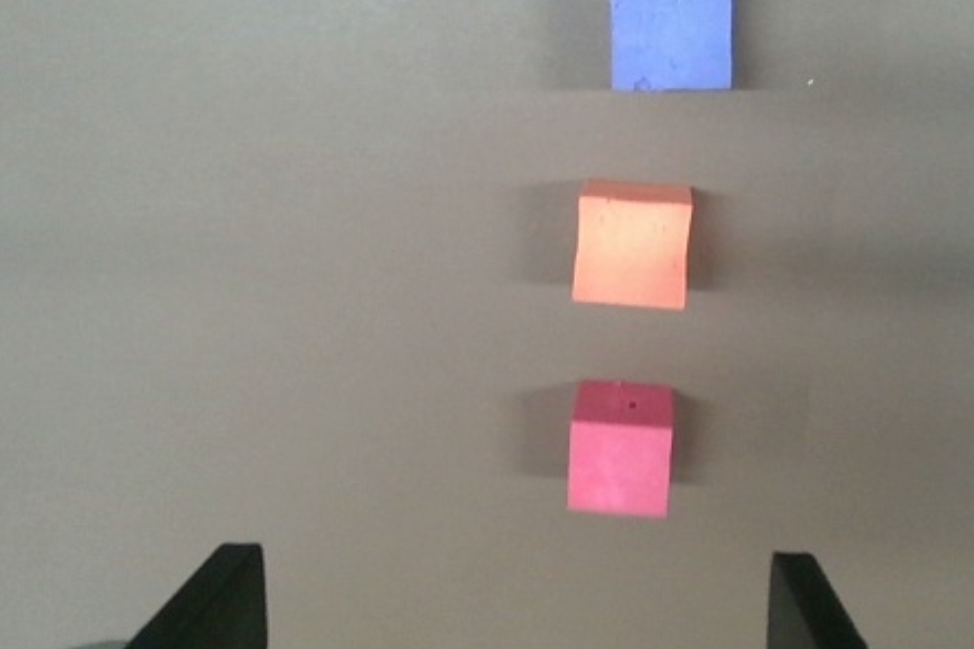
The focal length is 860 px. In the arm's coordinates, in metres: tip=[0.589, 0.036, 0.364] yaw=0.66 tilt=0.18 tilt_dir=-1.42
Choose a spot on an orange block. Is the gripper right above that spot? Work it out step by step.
Orange block: pixel (634, 246)
Spot straight below the gripper: (605, 247)
Error right in the image ≈ 0.016 m
Error up in the image ≈ 0.001 m
Image right, in the arm's axes = (cos(yaw), sin(yaw)) = (cos(0.66), sin(0.66)) = (0.790, 0.613)
Image up, in the arm's axes = (-sin(yaw), cos(yaw)) = (-0.613, 0.790)
Move = error right × image right + error up × image up = 0.016 × (0.790, 0.613) + 0.001 × (-0.613, 0.790) = (0.012, 0.011) m
Goal = tip + move = (0.589, 0.036) + (0.012, 0.011) = (0.601, 0.047) m
Distance to move = √(0.012² + 0.011²) = 0.016 m
Lined up (within 0.02 m)? 0.016 < 0.02, so yes
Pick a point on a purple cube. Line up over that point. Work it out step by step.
Purple cube: pixel (670, 27)
Spot straight below the gripper: (605, 247)
Error right in the image ≈ 0.034 m
Error up in the image ≈ 0.115 m
Image right, in the arm's axes = (cos(yaw), sin(yaw)) = (cos(0.66), sin(0.66)) = (0.790, 0.613)
Image up, in the arm's axes = (-sin(yaw), cos(yaw)) = (-0.613, 0.790)
Move = error right × image right + error up × image up = 0.034 × (0.790, 0.613) + 0.115 × (-0.613, 0.790) = (-0.044, 0.112) m
Goal = tip + move = (0.589, 0.036) + (-0.044, 0.112) = (0.545, 0.148) m
Distance to move = √((-0.044)² + 0.112²) = 0.120 m
Already lined up (within 0.02 m)? 0.120 ≥ 0.02, so no
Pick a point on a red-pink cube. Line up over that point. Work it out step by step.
Red-pink cube: pixel (621, 449)
Spot straight below the gripper: (605, 247)
Error right in the image ≈ 0.009 m
Error up in the image ≈ -0.122 m
Image right, in the arm's axes = (cos(yaw), sin(yaw)) = (cos(0.66), sin(0.66)) = (0.790, 0.613)
Image up, in the arm's axes = (-sin(yaw), cos(yaw)) = (-0.613, 0.790)
Move = error right × image right + error up × image up = 0.009 × (0.790, 0.613) + (-0.122) × (-0.613, 0.790) = (0.082, -0.091) m
Goal = tip + move = (0.589, 0.036) + (0.082, -0.091) = (0.671, -0.055) m
Distance to move = √(0.082² + (-0.091)²) = 0.122 m
Already lined up (within 0.02 m)? 0.122 ≥ 0.02, so no
